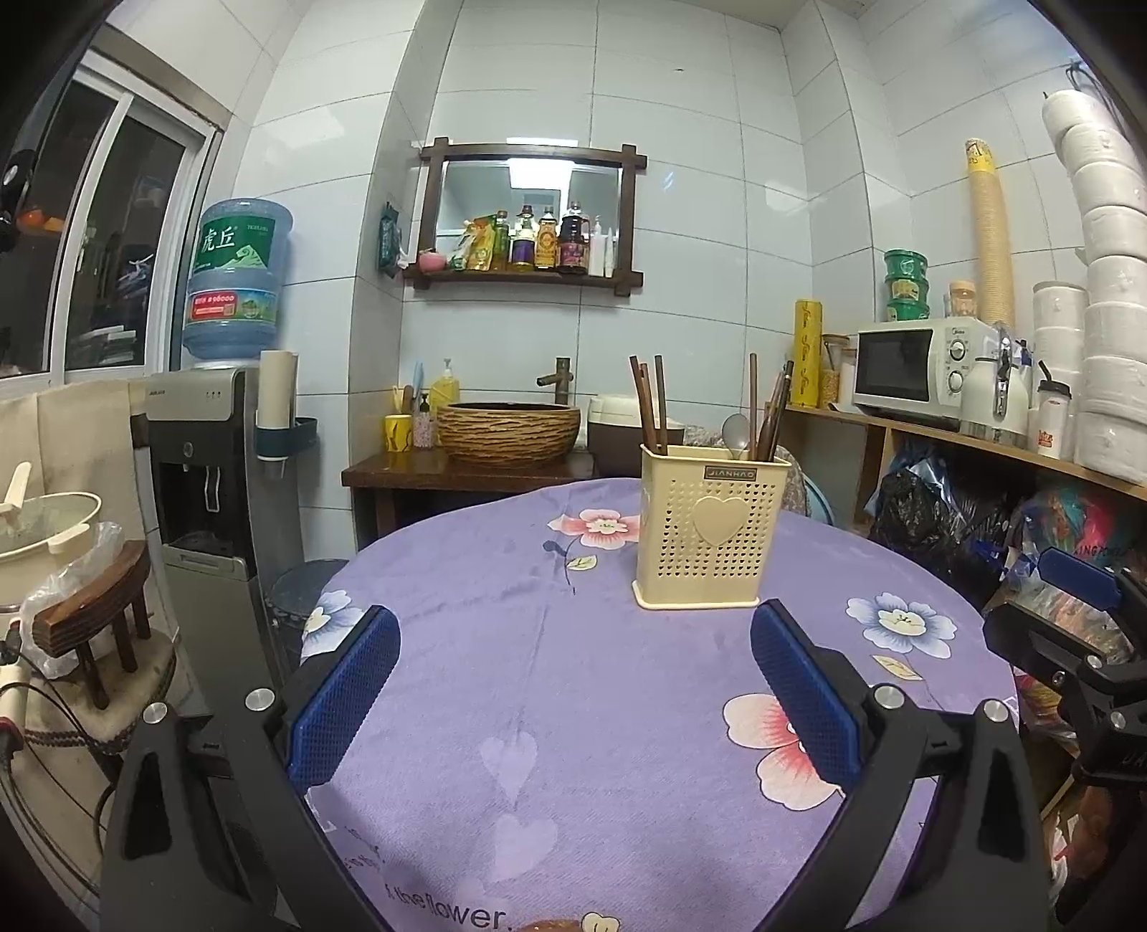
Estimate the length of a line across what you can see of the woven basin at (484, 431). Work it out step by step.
True span ≈ 14.4 cm
Opposite edges: (508, 403), (508, 464)
Apparent span = 464 − 403 = 61 px
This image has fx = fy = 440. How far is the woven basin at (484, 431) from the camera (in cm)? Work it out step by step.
Depth = focal length × true span / apparent span = 440 × 14.4 / 61 = 103.9 cm
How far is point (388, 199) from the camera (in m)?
0.995
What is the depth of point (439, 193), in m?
1.206
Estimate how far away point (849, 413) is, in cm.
101.9
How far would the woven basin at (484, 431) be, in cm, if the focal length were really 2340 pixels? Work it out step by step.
Depth = focal length × true span / apparent span = 2340 × 14.4 / 61 = 552.4 cm
